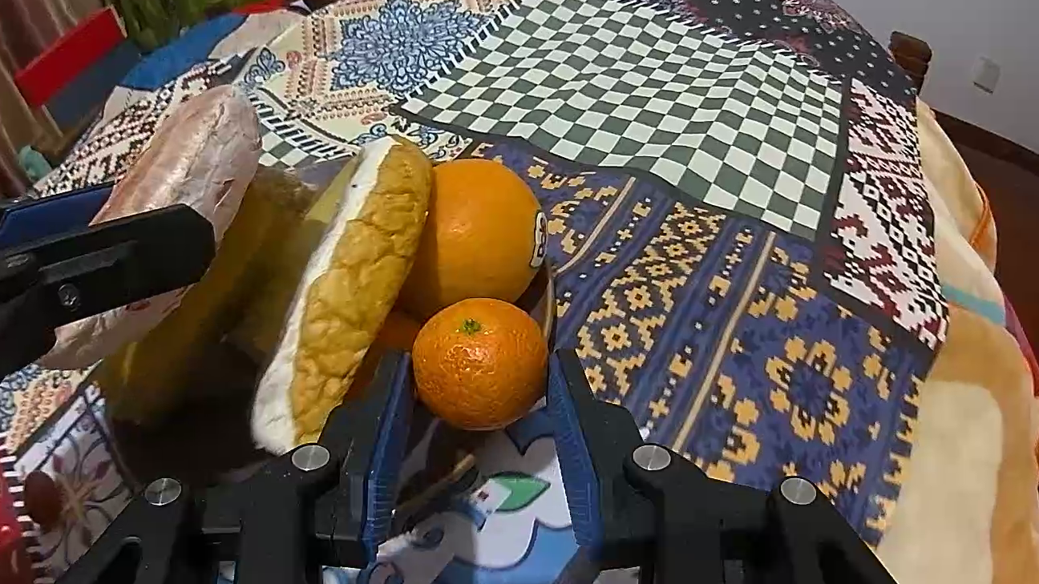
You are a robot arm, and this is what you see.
Relative to the camera, the small mandarin at (482, 372) sits at a depth of 4.2 inches.
From the image, the width of the small mandarin at (482, 372) is estimated at 1.2 inches.
